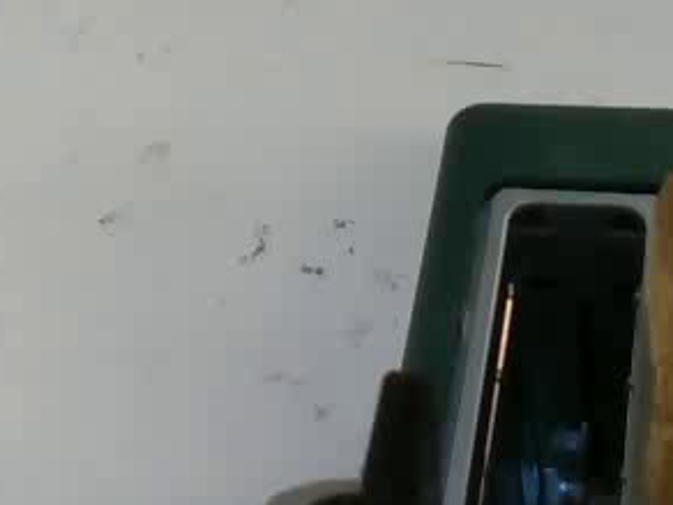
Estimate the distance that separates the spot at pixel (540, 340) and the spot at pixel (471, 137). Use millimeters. roughly 59mm
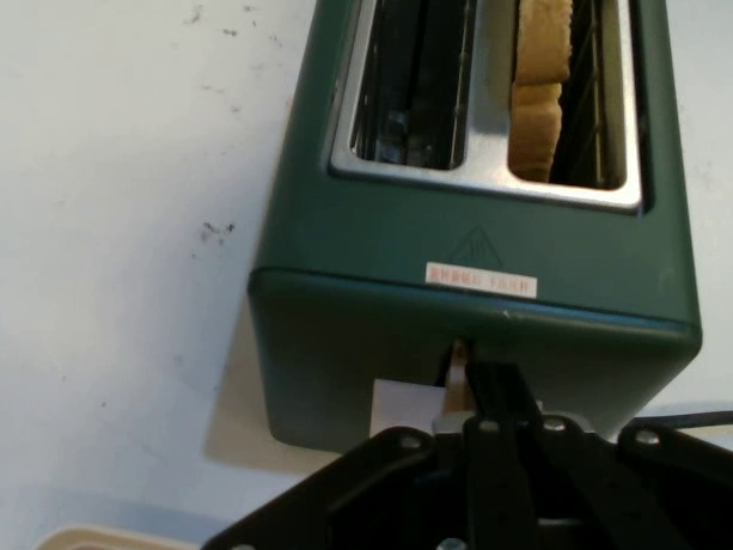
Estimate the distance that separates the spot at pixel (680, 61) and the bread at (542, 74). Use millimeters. roughly 303mm
